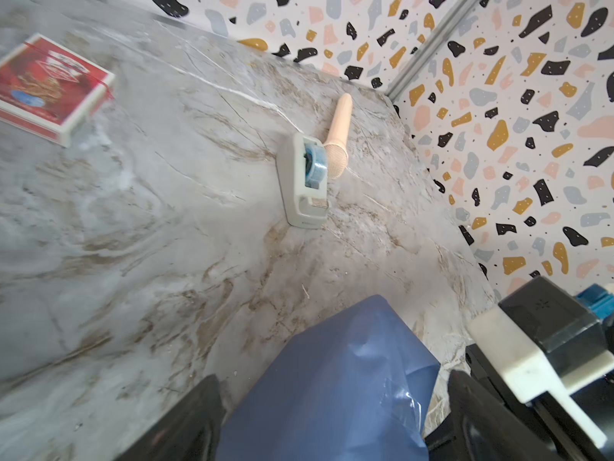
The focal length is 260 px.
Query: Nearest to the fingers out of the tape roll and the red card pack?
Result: The tape roll.
